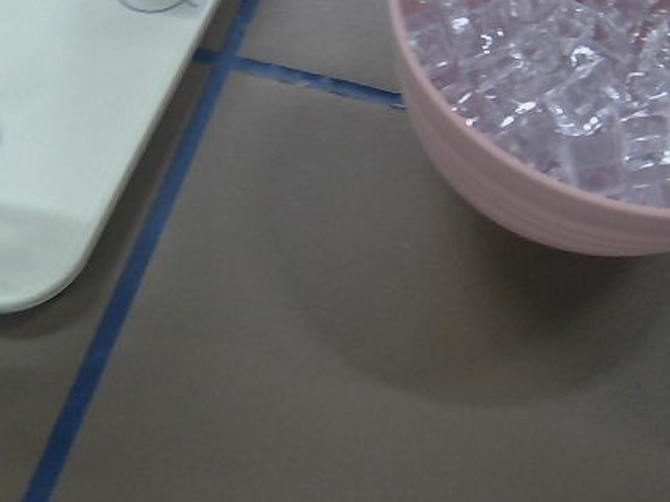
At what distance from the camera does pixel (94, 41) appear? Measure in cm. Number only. 39.1
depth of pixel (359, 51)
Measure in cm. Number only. 40.0
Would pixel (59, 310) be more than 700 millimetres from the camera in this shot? No.
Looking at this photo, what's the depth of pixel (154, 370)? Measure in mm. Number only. 312
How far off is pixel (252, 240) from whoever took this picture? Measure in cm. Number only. 34.3
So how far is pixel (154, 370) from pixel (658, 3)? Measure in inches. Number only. 11.6
